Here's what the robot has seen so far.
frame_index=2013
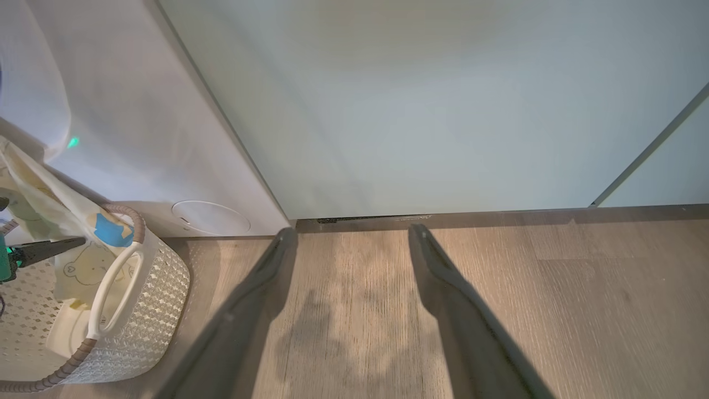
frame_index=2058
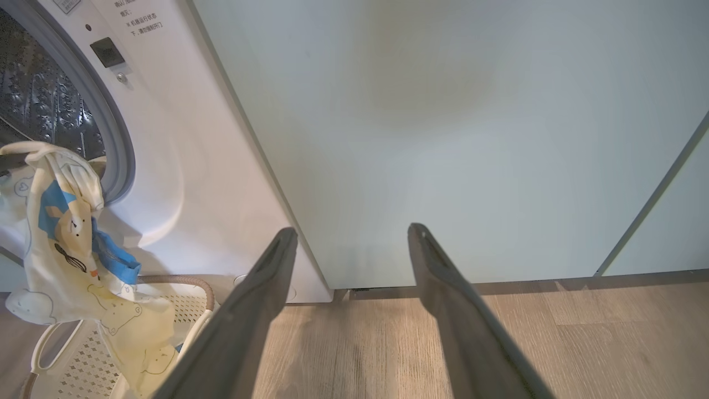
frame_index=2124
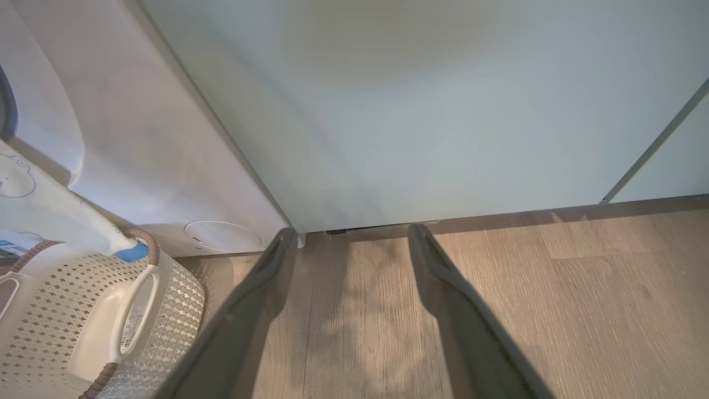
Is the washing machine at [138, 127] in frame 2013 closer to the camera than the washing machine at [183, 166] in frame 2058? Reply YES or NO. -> YES
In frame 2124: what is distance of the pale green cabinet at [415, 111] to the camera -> 0.225m
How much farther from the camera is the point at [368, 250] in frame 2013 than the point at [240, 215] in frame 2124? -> 0.084m
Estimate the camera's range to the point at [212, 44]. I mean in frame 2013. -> 0.185m
